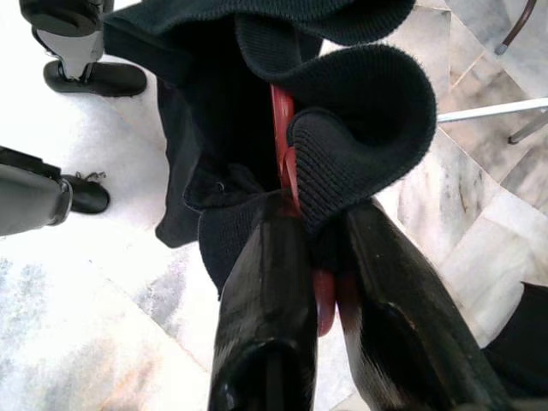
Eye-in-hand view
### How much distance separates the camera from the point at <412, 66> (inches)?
Close to 2.4 inches.

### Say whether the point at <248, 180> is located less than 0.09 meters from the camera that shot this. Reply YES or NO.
NO

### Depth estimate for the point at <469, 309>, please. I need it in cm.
I'd say 98.0 centimeters.

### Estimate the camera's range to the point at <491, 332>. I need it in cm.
It's roughly 100.2 centimeters from the lens.

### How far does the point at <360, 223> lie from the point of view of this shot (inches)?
2.6 inches or so.

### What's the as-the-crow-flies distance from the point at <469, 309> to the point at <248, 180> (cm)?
Just about 106.4 centimeters.

